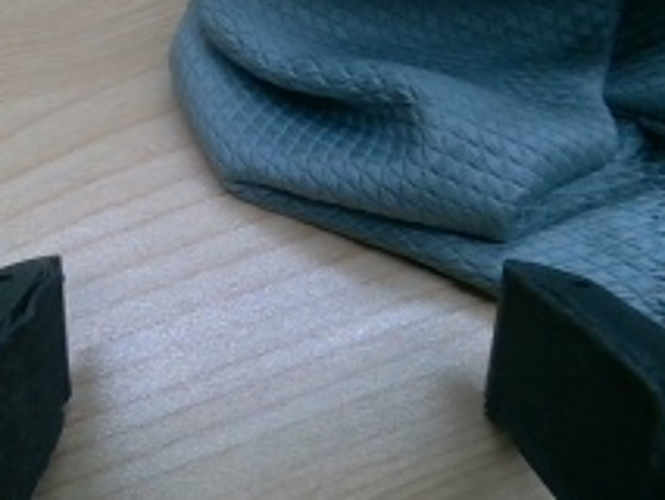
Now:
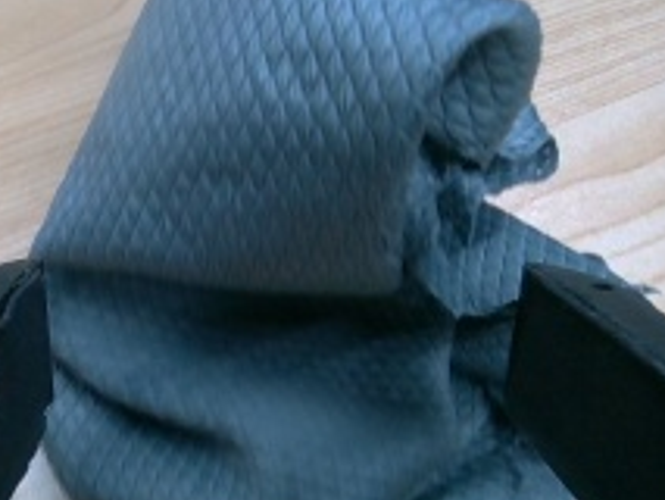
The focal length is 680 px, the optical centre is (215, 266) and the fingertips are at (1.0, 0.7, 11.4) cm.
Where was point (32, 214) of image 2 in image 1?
out of view
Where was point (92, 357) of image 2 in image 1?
[256, 40]
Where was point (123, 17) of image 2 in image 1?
out of view
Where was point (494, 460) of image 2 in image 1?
[644, 185]
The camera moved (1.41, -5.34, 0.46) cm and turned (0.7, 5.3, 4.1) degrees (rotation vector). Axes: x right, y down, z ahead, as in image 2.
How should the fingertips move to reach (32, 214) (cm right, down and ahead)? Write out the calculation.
In image 1: out of view, so can't triangulate
Depth by eye ≈ 15.1 cm
Right of the camera = (x − centre x) × depth / focal length = (32 − 215) × 15.1 / 680 = -4.1 cm
Down from the camera = (y − centre y) × depth / focal length = (214 − 266) × 15.1 / 680 = -1.2 cm
From the fingertips = (right, down, depth) − fingertips = (-4.1, -1.2, 15.1) − (1.0, 0.7, 11.4) = (-5.1, -1.9, 3.7) cm
Would closing now pinch that exact spot? no
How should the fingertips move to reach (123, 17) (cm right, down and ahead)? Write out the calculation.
In image 1: out of view, so can't triangulate
Depth by eye ≈ 18.6 cm
Right of the camera = (x − centre x) × depth / focal length = (123 − 215) × 18.6 / 680 = -2.5 cm
Down from the camera = (y − centre y) × depth / focal length = (17 − 266) × 18.6 / 680 = -6.8 cm
From the fingertips = (right, down, depth) − fingertips = (-2.5, -6.8, 18.6) − (1.0, 0.7, 11.4) = (-3.5, -7.5, 7.2) cm
Would closing now pinch that exact spot? no
